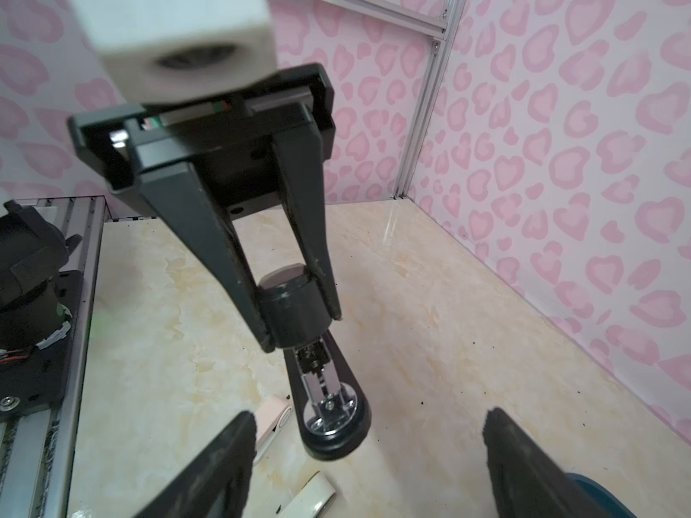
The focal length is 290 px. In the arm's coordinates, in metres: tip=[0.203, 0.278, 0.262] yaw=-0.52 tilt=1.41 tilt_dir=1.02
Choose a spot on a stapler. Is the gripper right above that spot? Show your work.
Stapler: pixel (329, 404)
Where the gripper would land: below the image
Offset right in the image ~ -0.009 m
Offset up in the image ~ 0.025 m
Image right, in the arm's axes = (cos(yaw), sin(yaw)) = (cos(-0.52), sin(-0.52)) = (0.868, -0.497)
Image up, in the arm's axes = (-sin(yaw), cos(yaw)) = (0.497, 0.868)
Move = offset right * image right + offset up * image up = -0.009 * (0.868, -0.497) + 0.025 * (0.497, 0.868) = (0.005, 0.026) m
Goal = tip + move = (0.203, 0.278) + (0.005, 0.026) = (0.208, 0.304) m
Distance to move = sqrt(0.005**2 + 0.026**2) = 0.026 m
Lined up (within 0.02 m)? 0.026 >= 0.02, so no
